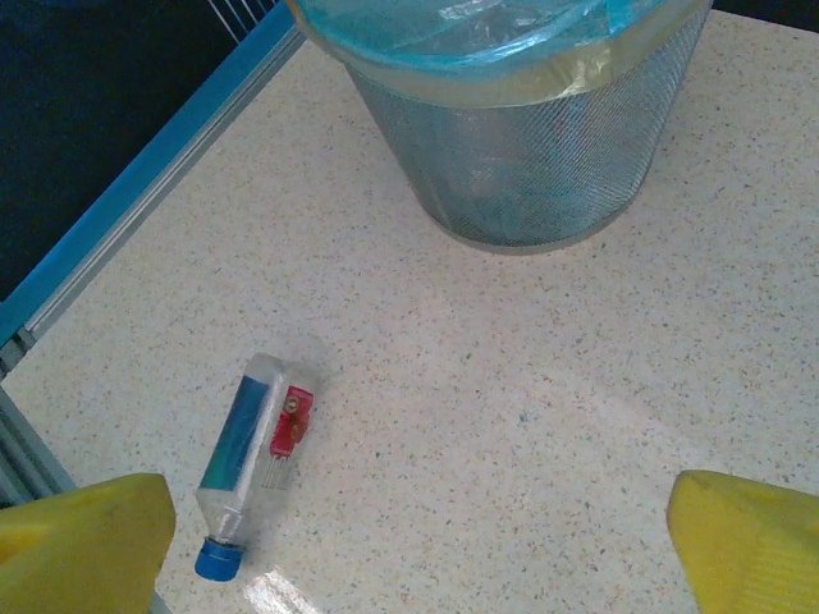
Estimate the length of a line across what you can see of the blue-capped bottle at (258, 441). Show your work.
Actual size ≈ 16.0 cm
Edges: (205, 577), (289, 364)
Size in pixels = √((289 − 205)² + (577 − 364)²) = 229 px
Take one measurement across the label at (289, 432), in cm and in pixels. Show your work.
Actual size ≈ 5.1 cm
Edges: (281, 457), (304, 390)
Size in pixels = √((304 − 281)² + (457 − 390)²) = 71 px
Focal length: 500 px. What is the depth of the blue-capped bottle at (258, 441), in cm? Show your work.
Distance from the camera = focal length × actual size ÷ size in pixels = 500 × 16.0 ÷ 229 = 34.9 cm
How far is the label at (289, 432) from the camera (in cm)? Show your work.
Distance from the camera = focal length × actual size ÷ size in pixels = 500 × 5.1 ÷ 71 = 35.9 cm
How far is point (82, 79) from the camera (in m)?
0.530
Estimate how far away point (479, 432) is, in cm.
37.5
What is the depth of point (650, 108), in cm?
28.8
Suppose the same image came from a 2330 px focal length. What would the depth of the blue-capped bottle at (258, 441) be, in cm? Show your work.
Distance from the camera = focal length × actual size ÷ size in pixels = 2330 × 16.0 ÷ 229 = 162.8 cm
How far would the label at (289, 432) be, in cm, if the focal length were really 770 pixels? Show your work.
Distance from the camera = focal length × actual size ÷ size in pixels = 770 × 5.1 ÷ 71 = 55.3 cm
